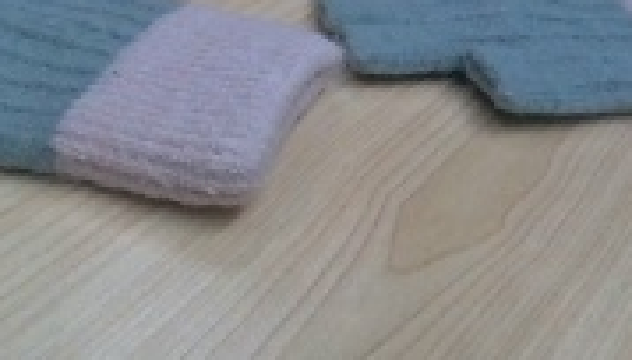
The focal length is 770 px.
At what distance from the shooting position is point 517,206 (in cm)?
20.6

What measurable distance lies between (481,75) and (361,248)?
0.081 m

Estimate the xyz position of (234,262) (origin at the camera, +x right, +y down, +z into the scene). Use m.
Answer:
(-0.019, 0.019, 0.175)

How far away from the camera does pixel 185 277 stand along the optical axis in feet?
0.554

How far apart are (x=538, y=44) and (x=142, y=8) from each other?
0.126 meters

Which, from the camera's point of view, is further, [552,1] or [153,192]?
[552,1]

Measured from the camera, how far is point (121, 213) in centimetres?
18.2

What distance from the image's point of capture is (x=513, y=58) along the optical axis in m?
0.243

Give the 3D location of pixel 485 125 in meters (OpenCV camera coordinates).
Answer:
(0.048, -0.016, 0.233)

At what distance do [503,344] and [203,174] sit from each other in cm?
7.6

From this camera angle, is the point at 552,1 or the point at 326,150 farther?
the point at 552,1

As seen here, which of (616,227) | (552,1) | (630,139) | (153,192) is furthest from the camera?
(552,1)

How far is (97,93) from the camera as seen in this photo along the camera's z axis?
201 millimetres

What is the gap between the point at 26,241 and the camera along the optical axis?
0.557ft

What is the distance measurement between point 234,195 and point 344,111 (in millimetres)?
59

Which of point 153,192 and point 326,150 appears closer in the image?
point 153,192

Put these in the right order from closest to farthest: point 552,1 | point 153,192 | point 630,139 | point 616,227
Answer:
point 153,192, point 616,227, point 630,139, point 552,1

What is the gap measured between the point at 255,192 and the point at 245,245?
0.016 metres

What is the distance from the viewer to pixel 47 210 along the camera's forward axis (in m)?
0.178

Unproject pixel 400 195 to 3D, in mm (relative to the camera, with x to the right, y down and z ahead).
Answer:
(21, 4, 203)

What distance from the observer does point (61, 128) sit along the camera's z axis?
0.622ft

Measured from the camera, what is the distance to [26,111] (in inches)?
7.62
